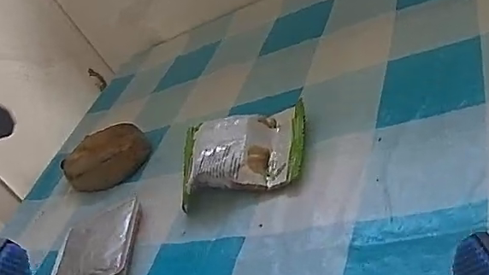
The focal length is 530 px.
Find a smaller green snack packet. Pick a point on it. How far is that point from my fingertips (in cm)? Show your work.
Where the fingertips would meet: at (250, 241), depth ≈ 12.9 cm
Smaller green snack packet: at (240, 151), depth ≈ 26.8 cm
Ahead = object depth - fingertip depth = 26.8 - 12.9 = 13.9 cm
Right of the fingertips ≈ -0.4 cm
Down from the fingertips ≈ -0.8 cm
Straight-line distance = √(ahead² + right² + down²) = √(13.9² + (-0.4)² + (-0.8)²) = 13.9 cm
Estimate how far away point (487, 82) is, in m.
0.229
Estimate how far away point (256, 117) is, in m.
0.292
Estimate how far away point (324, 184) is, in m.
0.238
